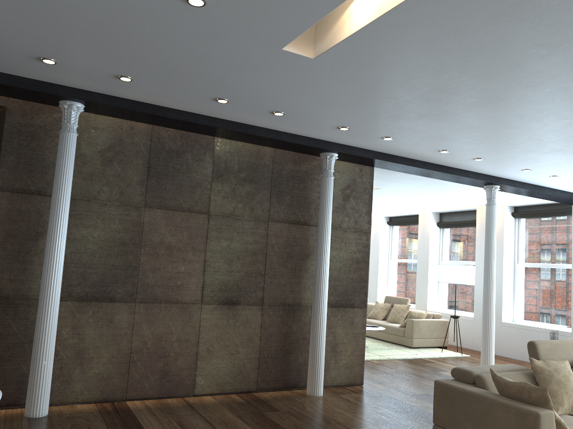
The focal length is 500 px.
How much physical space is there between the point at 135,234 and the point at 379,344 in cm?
650

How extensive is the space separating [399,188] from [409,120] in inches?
160

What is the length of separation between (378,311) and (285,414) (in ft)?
22.3

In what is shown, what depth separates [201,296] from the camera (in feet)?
18.1

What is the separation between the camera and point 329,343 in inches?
246

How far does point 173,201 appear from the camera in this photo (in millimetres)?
5422

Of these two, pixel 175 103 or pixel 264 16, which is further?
pixel 175 103

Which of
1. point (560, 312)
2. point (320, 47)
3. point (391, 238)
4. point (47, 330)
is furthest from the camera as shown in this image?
point (391, 238)

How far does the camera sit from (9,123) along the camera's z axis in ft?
15.5

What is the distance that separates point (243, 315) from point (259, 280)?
45cm

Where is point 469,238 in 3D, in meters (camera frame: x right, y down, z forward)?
(4.12, 0.54, 11.18)

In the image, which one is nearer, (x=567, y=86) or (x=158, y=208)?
(x=567, y=86)

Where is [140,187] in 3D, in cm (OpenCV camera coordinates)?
(-155, -28, 526)

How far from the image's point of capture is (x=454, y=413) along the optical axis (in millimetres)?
4082

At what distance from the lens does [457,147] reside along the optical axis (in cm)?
580

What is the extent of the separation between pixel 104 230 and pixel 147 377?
1.60 meters

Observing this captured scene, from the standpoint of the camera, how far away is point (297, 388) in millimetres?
6006

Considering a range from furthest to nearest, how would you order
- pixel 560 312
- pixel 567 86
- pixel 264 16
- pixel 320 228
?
pixel 560 312
pixel 320 228
pixel 567 86
pixel 264 16

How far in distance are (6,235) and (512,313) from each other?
9061mm

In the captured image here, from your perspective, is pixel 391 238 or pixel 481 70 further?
pixel 391 238

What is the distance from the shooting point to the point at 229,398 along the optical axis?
543 cm

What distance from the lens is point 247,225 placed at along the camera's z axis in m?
5.82

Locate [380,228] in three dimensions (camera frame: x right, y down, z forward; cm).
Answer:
(255, 37, 1340)
